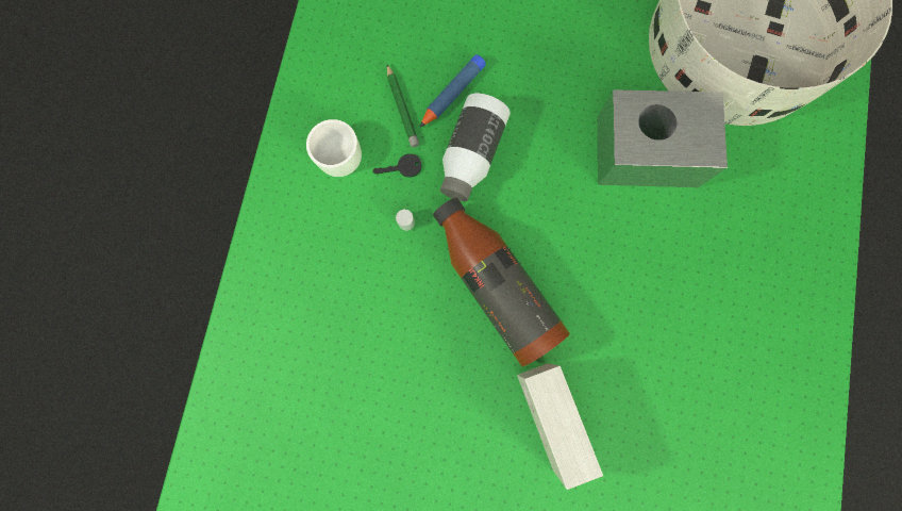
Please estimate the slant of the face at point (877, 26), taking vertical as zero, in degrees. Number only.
0

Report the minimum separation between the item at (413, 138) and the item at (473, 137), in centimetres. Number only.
3.6

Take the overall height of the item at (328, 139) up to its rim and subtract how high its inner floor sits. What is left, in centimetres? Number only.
3.1

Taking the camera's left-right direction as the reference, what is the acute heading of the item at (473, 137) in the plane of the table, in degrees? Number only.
69

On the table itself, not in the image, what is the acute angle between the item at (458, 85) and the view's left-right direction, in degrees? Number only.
50

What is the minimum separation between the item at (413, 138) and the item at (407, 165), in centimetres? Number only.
0.7

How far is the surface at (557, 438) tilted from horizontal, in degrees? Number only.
0

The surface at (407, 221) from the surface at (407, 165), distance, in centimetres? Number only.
6.8

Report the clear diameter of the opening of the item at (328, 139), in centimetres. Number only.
4.6

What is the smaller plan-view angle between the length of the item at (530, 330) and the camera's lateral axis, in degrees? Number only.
56

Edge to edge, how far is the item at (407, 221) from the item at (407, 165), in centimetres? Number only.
4.1

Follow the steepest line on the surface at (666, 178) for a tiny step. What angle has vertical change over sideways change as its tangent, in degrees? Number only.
90

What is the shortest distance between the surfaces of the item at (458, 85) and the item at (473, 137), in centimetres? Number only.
1.8

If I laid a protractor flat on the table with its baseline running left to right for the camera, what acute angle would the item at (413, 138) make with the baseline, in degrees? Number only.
71

